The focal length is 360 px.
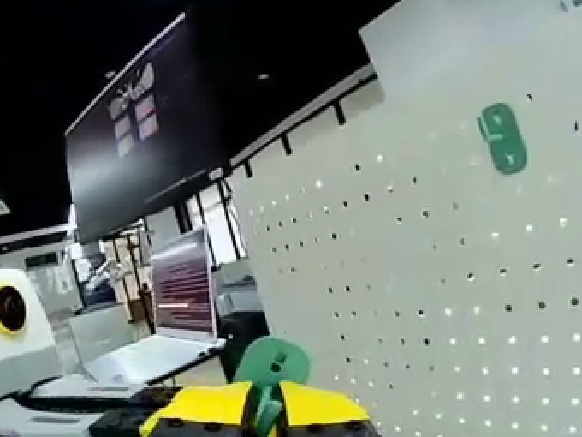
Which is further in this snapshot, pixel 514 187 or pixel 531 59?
pixel 514 187

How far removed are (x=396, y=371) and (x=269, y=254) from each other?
202 millimetres

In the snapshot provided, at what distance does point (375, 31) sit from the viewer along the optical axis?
2766mm

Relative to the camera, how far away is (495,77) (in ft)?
0.637

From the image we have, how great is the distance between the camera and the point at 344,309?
1.139 ft

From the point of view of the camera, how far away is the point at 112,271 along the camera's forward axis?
165.99 inches

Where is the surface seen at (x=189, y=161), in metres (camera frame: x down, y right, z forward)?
(-0.103, -0.185, 0.637)

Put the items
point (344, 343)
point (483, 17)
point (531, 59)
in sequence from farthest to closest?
point (483, 17)
point (344, 343)
point (531, 59)

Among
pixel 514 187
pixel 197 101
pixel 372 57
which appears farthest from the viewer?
pixel 372 57

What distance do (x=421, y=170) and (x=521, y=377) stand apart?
0.573ft

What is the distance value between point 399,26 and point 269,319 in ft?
9.489

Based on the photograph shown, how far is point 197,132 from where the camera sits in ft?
2.033

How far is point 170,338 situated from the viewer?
83.3cm

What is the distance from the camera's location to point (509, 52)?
0.595 ft

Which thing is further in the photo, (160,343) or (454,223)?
(160,343)

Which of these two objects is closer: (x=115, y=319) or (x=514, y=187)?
(x=514, y=187)

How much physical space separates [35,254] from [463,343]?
6195mm

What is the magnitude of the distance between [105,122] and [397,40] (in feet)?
8.494

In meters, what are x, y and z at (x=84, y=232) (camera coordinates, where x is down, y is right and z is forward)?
(0.040, -0.575, 0.898)

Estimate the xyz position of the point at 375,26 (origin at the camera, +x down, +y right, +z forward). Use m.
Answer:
(-1.636, 0.759, 2.750)

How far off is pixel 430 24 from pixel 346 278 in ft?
9.244

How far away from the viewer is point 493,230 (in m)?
0.218

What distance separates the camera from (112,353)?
802 millimetres
